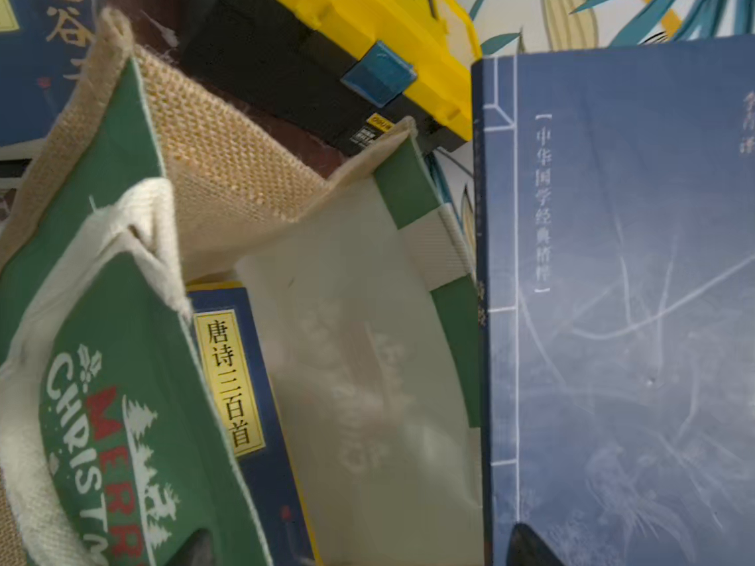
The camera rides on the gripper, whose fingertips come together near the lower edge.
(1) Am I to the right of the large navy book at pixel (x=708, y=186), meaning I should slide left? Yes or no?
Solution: no
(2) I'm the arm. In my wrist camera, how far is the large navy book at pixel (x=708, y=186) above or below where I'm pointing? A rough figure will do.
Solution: up 5 cm
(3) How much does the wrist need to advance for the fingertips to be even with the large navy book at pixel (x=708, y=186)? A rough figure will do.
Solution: roughly 7 cm
